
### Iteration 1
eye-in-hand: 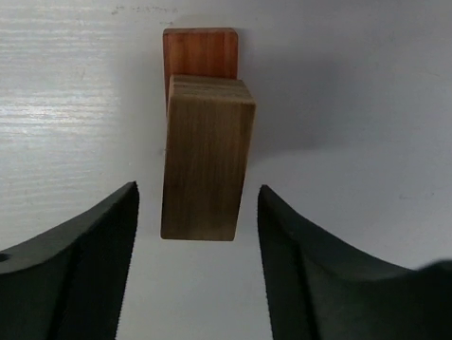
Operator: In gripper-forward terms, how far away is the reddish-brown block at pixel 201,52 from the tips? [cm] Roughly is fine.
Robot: 4 cm

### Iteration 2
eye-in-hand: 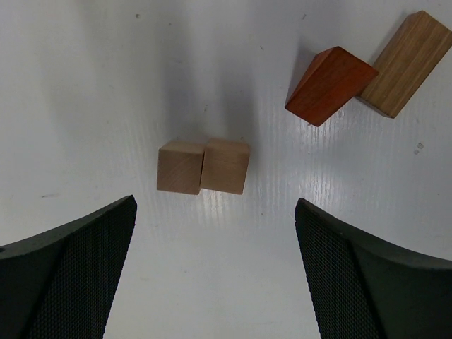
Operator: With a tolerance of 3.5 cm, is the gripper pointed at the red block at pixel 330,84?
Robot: no
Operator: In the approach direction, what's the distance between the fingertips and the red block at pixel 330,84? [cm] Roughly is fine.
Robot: 7 cm
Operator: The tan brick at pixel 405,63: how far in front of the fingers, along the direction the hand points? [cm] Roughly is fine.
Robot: 8 cm

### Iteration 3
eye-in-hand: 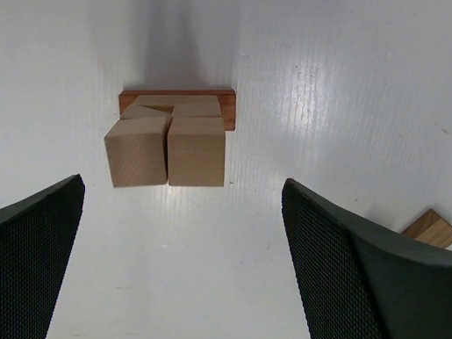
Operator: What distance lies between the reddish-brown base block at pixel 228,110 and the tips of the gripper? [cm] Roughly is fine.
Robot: 12 cm

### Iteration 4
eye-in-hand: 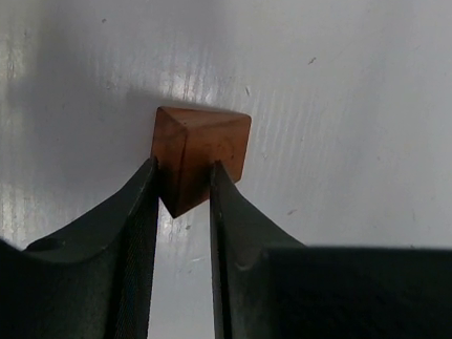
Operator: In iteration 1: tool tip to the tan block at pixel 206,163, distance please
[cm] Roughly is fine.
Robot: 2 cm
